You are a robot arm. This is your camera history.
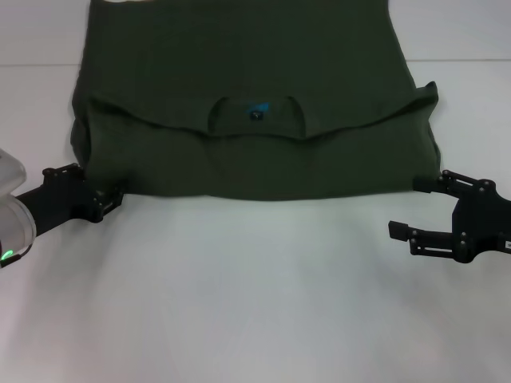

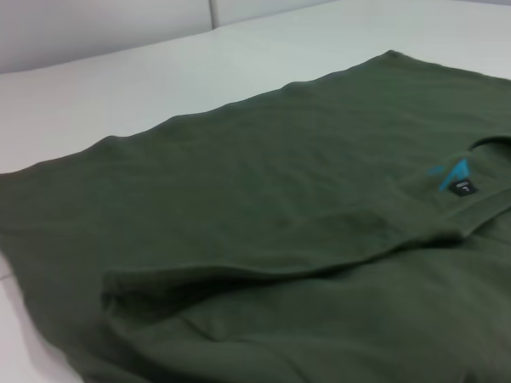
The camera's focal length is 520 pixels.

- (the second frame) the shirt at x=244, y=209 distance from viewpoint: 37.5 cm
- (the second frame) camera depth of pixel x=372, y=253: 30.8 cm
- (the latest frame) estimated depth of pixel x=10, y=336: 28.1 cm
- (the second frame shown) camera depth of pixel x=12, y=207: 41.6 cm
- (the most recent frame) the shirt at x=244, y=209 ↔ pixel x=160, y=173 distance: 10.6 cm
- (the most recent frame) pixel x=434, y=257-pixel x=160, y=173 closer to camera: pixel x=434, y=257
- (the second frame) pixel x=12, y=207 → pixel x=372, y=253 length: 28.5 cm
